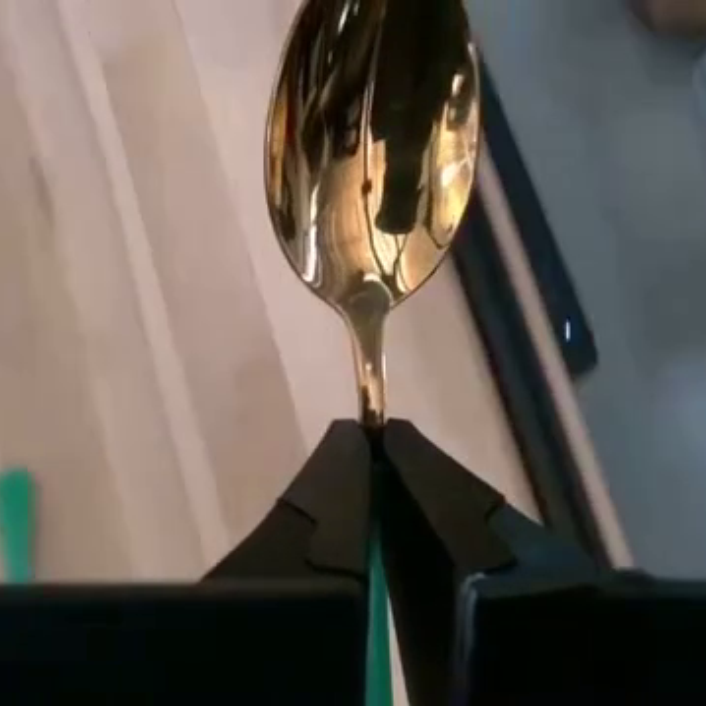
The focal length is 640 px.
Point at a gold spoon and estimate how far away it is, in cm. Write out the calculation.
Position in the image: (374, 117)
Edge pixels: (270, 215), (461, 215)
Span in the image = 461 - 270 = 191 px
Actual span ≈ 3.1 cm
Distance from the camera = focal length * actual span / span in the image = 640 * 3.1 / 191 = 10.4 cm
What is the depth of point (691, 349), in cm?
125.1
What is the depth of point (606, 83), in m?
1.34
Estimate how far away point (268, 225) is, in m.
0.34
